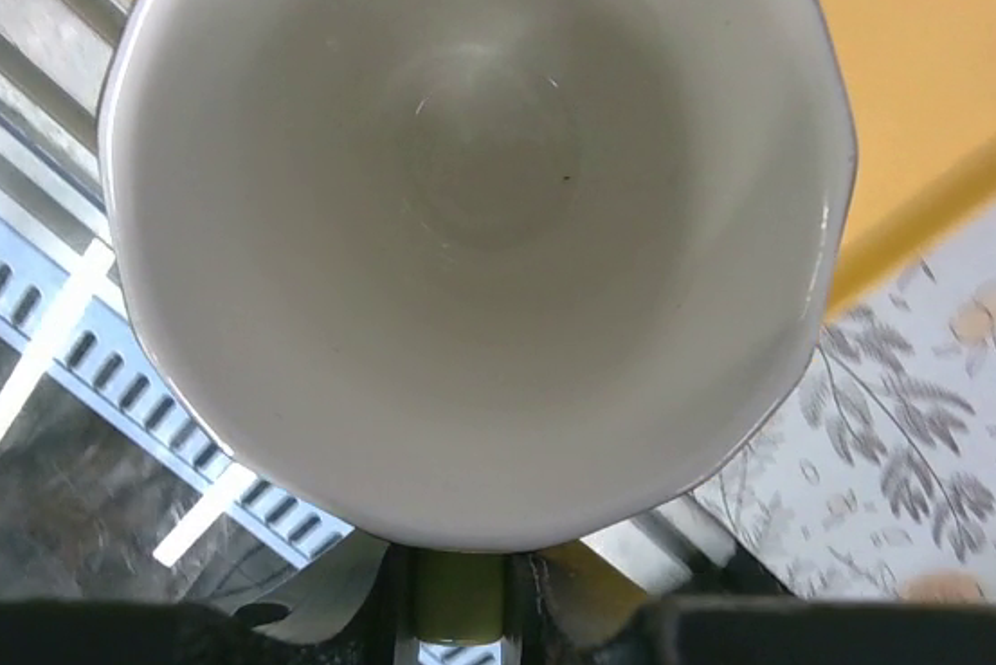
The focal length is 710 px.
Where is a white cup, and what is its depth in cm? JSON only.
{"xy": [478, 229], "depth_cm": 10.1}
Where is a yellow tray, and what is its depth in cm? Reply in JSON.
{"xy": [933, 31], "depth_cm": 16.2}
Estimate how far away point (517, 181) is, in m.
0.099
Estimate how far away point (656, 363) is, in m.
0.088
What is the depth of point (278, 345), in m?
0.086
